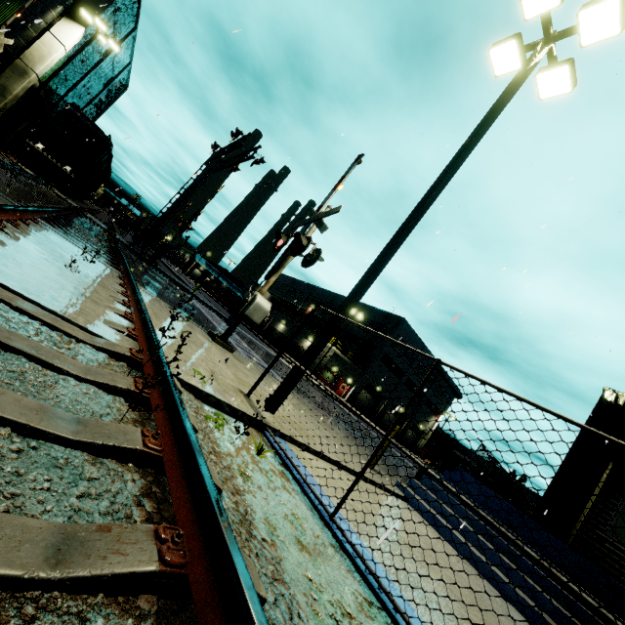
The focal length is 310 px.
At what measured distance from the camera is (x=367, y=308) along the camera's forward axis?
170ft

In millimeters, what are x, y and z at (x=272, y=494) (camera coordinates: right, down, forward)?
(-383, 1764, 3027)

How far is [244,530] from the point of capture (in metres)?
2.14

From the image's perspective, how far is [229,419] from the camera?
4129mm

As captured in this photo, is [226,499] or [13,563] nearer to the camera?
[13,563]

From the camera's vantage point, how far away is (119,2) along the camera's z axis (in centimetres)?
2105

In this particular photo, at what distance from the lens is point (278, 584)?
1.91 metres

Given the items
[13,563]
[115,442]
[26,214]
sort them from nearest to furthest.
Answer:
1. [13,563]
2. [115,442]
3. [26,214]

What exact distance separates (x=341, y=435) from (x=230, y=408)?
6.04m

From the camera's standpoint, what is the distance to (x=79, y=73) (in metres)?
25.4

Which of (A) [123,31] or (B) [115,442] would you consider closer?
(B) [115,442]

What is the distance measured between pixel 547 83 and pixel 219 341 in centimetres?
1021

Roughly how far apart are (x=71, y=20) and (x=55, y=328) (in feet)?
92.1

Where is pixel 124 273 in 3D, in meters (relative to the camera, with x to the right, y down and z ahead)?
(-4.69, -0.96, 7.80)

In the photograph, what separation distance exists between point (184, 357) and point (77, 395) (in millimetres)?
2630

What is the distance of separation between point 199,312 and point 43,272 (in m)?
13.5

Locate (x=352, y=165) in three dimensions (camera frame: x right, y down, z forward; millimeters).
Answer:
(1301, -4835, 10281)

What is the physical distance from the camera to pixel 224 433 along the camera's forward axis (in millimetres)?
3414

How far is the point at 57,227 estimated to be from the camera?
312 inches

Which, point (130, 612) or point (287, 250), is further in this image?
point (287, 250)

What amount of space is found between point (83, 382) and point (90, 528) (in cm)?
135

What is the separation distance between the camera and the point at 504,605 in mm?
5137

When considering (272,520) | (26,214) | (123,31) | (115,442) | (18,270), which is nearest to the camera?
(115,442)
